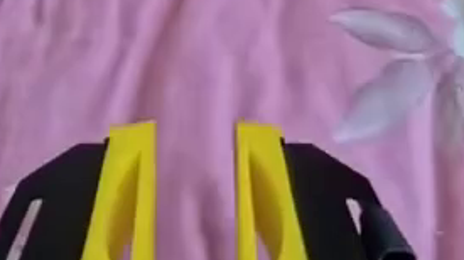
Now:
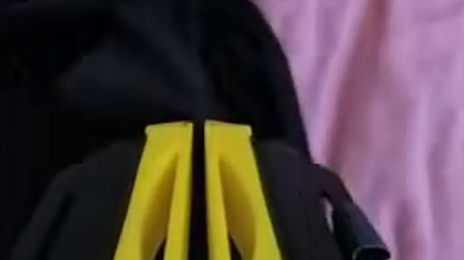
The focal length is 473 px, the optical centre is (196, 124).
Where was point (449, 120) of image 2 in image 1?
[257, 87]
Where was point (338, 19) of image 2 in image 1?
[139, 13]
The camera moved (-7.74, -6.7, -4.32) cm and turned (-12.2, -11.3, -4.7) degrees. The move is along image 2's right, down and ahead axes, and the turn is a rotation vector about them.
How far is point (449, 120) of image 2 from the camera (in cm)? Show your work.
Match in image 1: (257, 87)
Lens distortion: too large to triangulate
Depth ≈ 28.4 cm
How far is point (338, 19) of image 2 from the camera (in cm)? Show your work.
Match in image 1: (139, 13)
Lens distortion: too large to triangulate
Depth ≈ 35.2 cm
